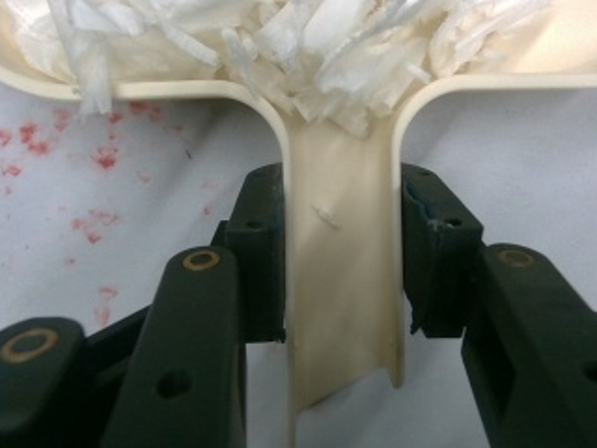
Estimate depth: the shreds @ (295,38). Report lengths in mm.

77 millimeters

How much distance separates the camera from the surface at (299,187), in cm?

9.2 centimeters

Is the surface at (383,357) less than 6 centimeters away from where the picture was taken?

No

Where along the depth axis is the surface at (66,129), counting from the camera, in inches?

4.3 inches

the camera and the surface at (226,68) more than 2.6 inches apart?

Yes

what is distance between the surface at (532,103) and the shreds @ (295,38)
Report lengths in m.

0.066 meters

